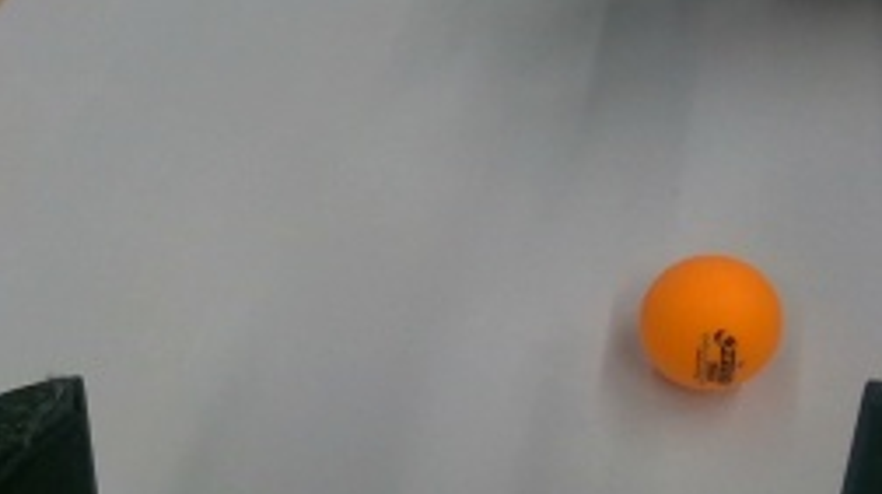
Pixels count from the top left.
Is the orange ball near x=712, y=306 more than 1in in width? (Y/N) Y.
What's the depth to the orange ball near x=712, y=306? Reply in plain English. The distance between the camera and the orange ball near x=712, y=306 comes out to 8.3in.
